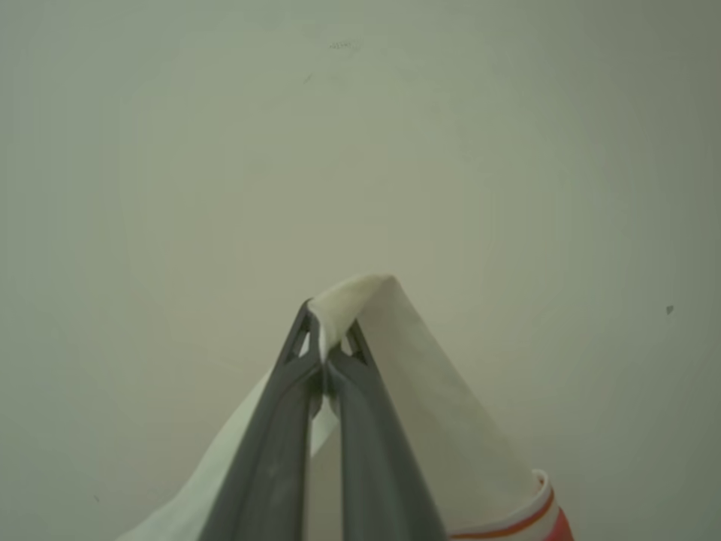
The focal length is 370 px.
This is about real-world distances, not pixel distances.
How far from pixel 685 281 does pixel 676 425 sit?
0.371 feet

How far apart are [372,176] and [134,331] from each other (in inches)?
10.82

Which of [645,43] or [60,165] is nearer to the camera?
[645,43]

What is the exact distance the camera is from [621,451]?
11.36 inches

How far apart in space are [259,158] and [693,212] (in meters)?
0.35

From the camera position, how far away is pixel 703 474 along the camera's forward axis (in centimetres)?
27.7

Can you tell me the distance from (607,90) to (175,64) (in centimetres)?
38.0

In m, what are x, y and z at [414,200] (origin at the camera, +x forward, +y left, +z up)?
(0.305, -0.043, 0.056)

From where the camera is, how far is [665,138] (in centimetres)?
28.7

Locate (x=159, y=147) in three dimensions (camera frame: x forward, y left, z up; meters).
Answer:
(0.347, 0.193, 0.118)

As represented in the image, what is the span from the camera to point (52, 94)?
34.9 centimetres

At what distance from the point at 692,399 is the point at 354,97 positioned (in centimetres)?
36.0

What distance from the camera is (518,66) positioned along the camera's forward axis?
0.30 m

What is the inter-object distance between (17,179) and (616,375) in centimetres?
57.2

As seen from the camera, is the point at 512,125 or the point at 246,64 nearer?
the point at 512,125

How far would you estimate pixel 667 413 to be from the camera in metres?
0.28

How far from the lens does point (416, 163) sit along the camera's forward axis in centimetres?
30.8

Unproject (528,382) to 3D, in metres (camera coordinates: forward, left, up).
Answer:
(0.298, -0.136, -0.092)

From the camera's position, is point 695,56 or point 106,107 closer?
point 695,56

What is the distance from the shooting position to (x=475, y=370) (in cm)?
30.9

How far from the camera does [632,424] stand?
0.29m
